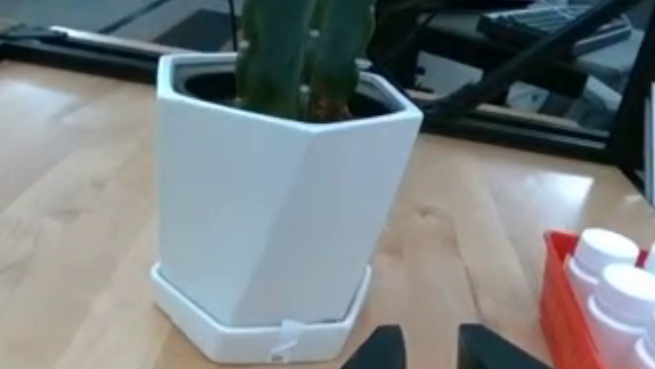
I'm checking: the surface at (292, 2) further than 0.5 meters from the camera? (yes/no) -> No.
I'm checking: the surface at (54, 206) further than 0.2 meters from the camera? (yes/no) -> Yes.
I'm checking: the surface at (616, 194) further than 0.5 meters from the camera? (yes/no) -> Yes.
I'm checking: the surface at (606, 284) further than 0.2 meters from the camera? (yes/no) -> Yes.
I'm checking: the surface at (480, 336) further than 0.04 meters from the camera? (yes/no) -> Yes.
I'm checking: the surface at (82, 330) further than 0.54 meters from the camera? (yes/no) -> No.
